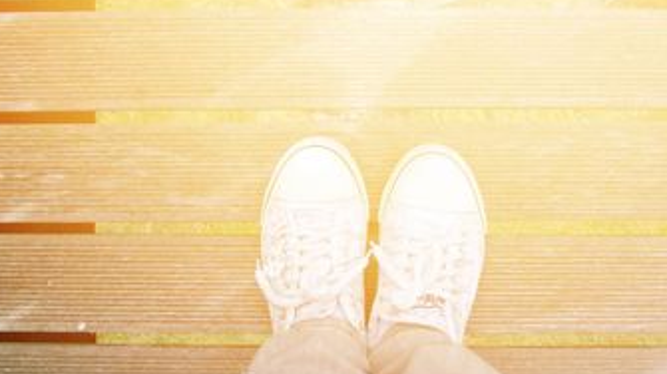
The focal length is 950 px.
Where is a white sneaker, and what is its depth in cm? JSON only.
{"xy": [429, 243], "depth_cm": 88.7}
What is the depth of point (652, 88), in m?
0.865
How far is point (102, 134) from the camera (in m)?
0.871
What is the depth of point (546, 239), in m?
0.878
